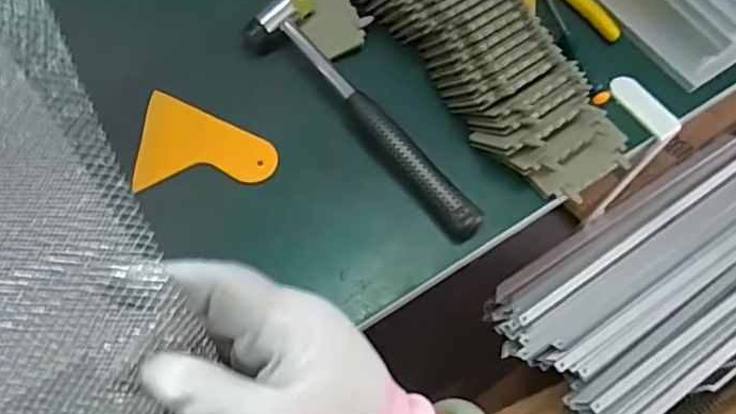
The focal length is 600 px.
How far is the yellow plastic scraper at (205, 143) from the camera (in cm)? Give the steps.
Opposite edges: (136, 154), (278, 154)
Physical span: about 10.5 cm
Apparent span = 278 - 136 = 142 px
Distance from the camera = focal length * physical span / apparent span = 600 * 10.5 / 142 = 44.4 cm
